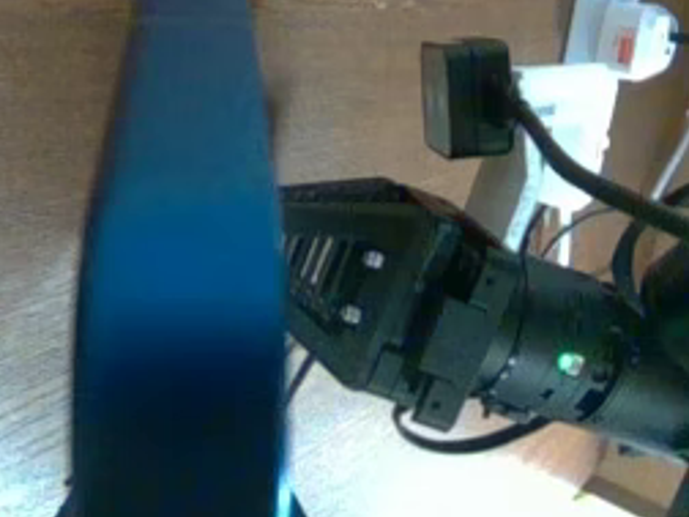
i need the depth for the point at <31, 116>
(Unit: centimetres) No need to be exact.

about 27 centimetres

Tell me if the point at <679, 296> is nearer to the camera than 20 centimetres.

no

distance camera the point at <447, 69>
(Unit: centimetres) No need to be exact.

about 32 centimetres

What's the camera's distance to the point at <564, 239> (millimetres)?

about 755 millimetres

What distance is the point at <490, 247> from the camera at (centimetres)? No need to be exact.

about 31 centimetres

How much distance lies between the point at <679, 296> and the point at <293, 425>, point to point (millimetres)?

about 220 millimetres

